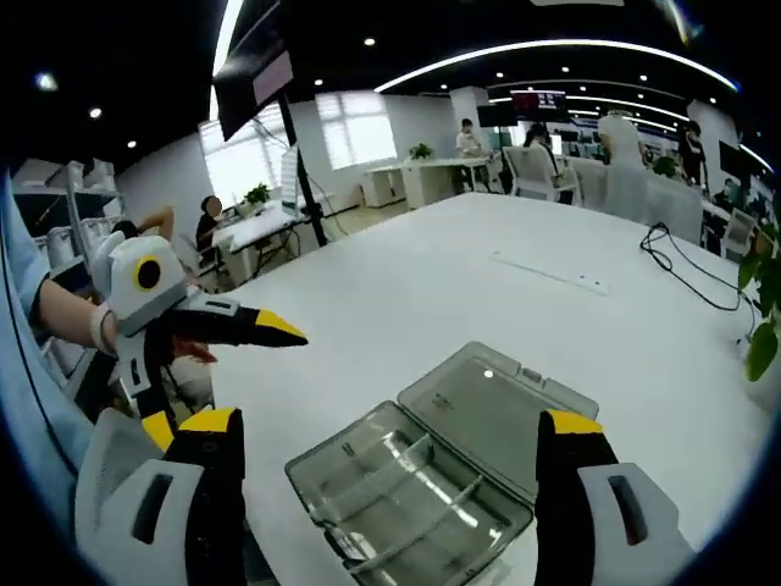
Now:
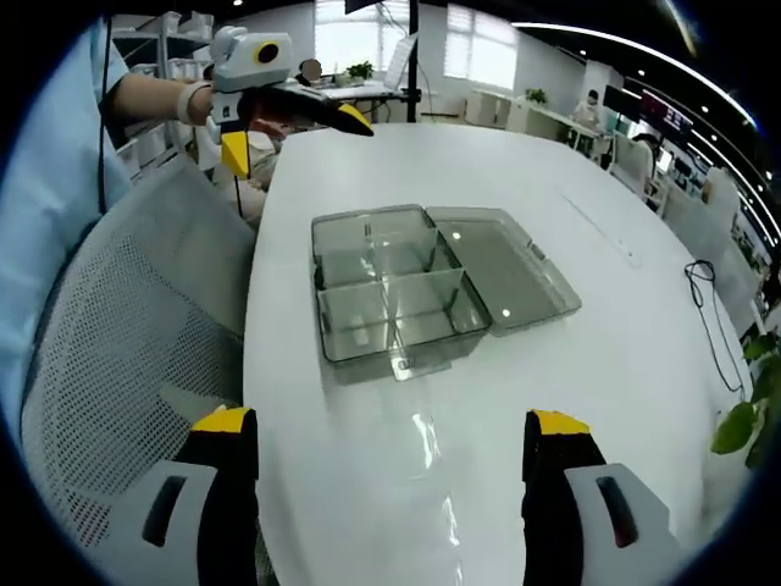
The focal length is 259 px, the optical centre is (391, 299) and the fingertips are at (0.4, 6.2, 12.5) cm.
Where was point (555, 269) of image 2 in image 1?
[559, 386]
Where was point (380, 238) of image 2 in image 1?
[366, 452]
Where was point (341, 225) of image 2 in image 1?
[318, 460]
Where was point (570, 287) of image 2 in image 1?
[580, 395]
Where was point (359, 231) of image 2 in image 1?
[340, 455]
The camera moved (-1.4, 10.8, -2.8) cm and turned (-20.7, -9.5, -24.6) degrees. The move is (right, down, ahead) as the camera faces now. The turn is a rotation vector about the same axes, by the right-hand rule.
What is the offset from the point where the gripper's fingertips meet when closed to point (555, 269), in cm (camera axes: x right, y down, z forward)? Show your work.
In image 1: (559, 386)
Lens distortion: too large to triangulate
Estimated depth ≈ 23.0 cm
Right of the camera ≈ 17.1 cm
Down from the camera ≈ -3.1 cm
Offset = (right, down, depth) - fingertips = (17.1, -3.1, 23.0) - (0.4, 6.2, 12.5) = (16.7, -9.3, 10.5) cm
Between the fingers? no
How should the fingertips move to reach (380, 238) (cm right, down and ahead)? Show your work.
In image 1: (366, 452)
Lens distortion: too large to triangulate
Estimated depth ≈ 28.2 cm
Right of the camera = (x - centre x) × depth / focal length = (380 - 391) × 28.2 / 259 = -1.2 cm
Down from the camera = (y - centre y) × depth / focal length = (238 - 299) × 28.2 / 259 = -6.6 cm
Offset = (right, down, depth) - fingertips = (-1.2, -6.6, 28.2) - (0.4, 6.2, 12.5) = (-1.6, -12.8, 15.7) cm
Between the fingers? no
